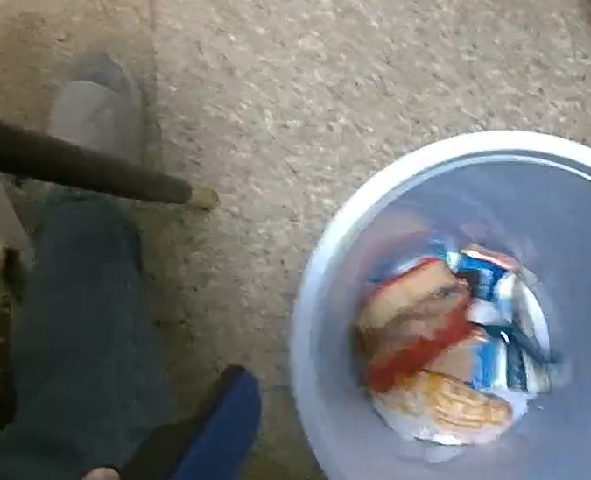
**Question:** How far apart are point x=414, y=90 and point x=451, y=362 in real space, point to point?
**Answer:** 29.1 cm.

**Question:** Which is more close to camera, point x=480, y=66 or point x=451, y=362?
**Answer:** Point x=451, y=362.

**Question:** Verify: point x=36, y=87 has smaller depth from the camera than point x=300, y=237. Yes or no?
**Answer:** No.

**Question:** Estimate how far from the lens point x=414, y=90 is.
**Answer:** 56.2 cm.

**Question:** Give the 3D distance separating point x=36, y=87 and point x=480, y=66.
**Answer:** 56.0 cm.

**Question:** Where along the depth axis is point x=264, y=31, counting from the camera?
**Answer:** 60.0 cm.

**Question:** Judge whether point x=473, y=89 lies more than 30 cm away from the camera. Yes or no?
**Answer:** Yes.

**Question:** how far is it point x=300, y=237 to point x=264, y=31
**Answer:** 24.7 cm.

